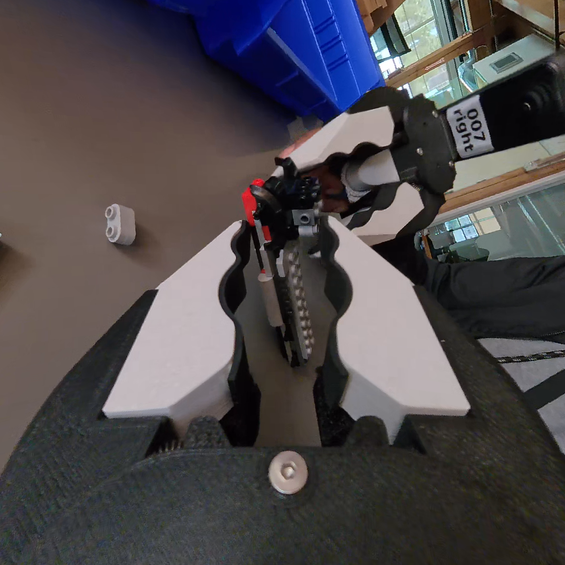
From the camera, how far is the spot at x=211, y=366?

7.4 centimeters

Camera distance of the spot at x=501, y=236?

431.9 centimeters

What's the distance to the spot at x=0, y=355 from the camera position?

9.0 centimeters

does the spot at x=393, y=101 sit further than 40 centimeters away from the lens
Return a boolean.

false

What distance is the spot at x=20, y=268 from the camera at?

9.8 centimeters

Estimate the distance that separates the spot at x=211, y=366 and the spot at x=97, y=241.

7.9 centimeters

